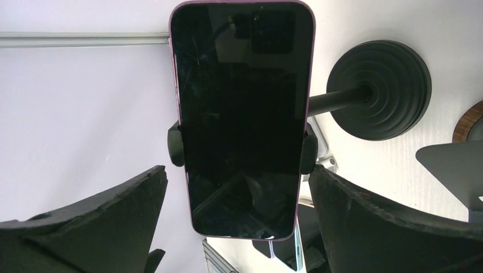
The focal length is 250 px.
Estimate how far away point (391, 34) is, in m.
0.248
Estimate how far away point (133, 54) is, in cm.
71.9
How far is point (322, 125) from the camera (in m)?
0.349
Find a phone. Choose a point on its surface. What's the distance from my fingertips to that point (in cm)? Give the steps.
Where the fingertips would meet: at (239, 168), depth ~ 14.9 cm
Phone: at (242, 42), depth ~ 11.8 cm
Forward = object depth - fingertip depth = 11.8 - 14.9 = -3.1 cm
Right of the fingertips ~ 0.1 cm
Down from the fingertips ~ -6.4 cm
Distance = sqrt(forward**2 + right**2 + down**2) = sqrt((-3.1)**2 + 0.1**2 + (-6.4)**2) = 7.1 cm
